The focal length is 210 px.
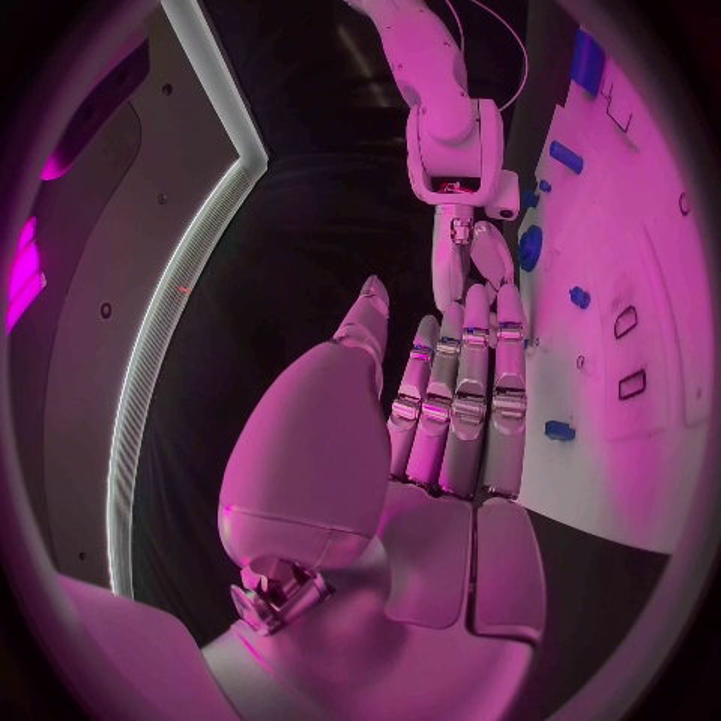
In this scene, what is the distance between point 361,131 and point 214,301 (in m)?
1.10

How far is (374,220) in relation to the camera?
80.2cm

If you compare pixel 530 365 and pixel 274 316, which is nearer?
pixel 530 365

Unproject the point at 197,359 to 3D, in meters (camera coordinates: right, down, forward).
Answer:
(-0.831, -0.005, 0.808)

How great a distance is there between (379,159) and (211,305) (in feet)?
3.61

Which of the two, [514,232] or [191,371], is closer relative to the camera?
[514,232]

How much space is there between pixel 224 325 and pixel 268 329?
28.1 centimetres

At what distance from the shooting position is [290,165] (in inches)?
42.71

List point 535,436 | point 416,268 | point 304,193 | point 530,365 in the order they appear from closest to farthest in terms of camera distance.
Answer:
point 535,436
point 530,365
point 416,268
point 304,193

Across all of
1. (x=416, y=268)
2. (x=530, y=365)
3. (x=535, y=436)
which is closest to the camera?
(x=535, y=436)

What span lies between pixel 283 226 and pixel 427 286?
0.77 meters

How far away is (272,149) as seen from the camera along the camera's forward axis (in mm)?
1083

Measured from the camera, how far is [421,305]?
2.206 feet

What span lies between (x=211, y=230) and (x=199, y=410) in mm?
895

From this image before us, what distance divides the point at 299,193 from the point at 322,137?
0.36 metres

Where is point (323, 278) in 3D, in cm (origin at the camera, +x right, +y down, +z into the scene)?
(-16.6, -26.2, 77.8)

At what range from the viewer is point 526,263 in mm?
257

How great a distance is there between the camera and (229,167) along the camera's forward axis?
0.92m

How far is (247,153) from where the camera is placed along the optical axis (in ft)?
3.24

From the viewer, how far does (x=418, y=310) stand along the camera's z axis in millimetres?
671

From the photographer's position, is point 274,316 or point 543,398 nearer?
point 543,398

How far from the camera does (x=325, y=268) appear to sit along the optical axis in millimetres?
789

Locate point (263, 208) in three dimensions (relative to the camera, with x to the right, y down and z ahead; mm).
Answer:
(-616, -741, 1013)
